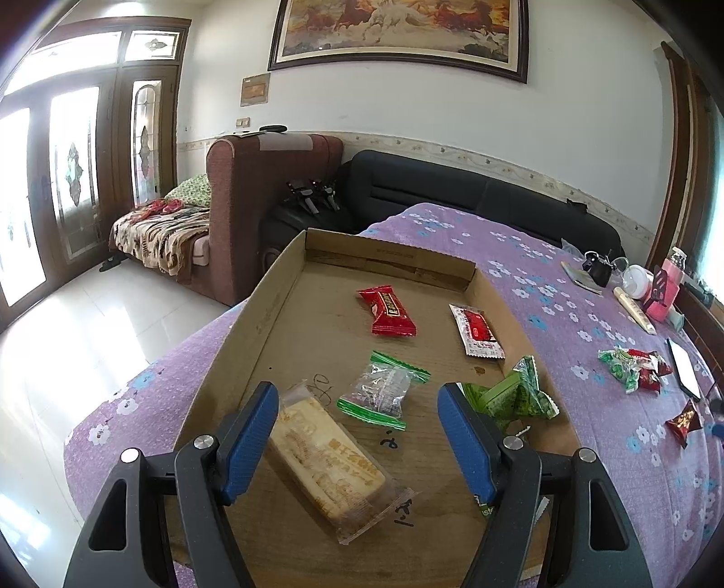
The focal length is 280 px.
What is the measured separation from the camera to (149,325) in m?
1.243

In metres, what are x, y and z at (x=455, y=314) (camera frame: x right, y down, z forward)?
(0.093, 0.002, 0.254)

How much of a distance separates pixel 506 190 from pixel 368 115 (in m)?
1.040

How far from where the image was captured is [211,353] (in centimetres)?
18.0

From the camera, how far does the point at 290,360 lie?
0.600ft

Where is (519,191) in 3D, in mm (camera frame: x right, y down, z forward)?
(924, -691, 1283)

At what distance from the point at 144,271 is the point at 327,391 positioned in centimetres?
225.8

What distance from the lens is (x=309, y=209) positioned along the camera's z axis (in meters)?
1.290

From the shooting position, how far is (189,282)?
4.692 feet

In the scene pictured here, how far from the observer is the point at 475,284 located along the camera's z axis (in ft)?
0.971

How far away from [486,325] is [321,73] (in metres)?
2.185

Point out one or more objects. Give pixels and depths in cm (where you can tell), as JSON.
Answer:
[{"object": "shallow cardboard tray", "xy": [281, 289], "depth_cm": 22.8}, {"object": "tube", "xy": [634, 307]}, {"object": "dark sofa", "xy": [453, 190], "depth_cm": 138.7}, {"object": "tan wrapped cake", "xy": [331, 466], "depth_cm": 11.5}]

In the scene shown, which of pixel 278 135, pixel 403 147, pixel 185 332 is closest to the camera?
pixel 278 135

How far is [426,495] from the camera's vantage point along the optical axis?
11.7cm

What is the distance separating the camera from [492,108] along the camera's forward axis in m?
1.224

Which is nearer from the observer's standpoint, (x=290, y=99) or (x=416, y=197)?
(x=416, y=197)

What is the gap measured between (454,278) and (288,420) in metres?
0.250
